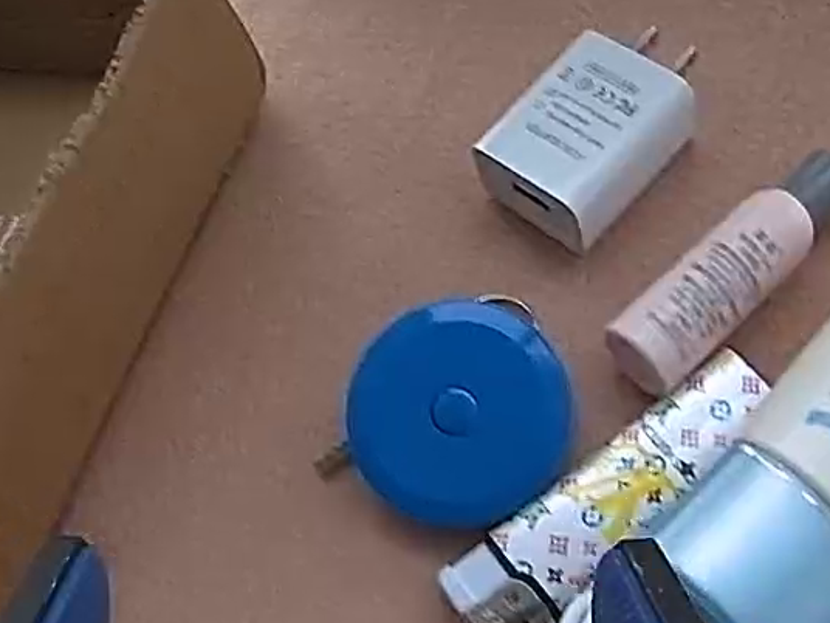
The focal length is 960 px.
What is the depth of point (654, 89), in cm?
21.9
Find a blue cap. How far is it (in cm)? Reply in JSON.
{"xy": [759, 547], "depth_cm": 15.6}
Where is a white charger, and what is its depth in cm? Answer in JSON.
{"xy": [604, 115], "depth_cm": 22.0}
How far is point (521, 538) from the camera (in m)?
0.192
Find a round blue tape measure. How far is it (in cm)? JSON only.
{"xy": [459, 408], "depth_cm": 20.3}
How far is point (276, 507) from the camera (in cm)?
22.5
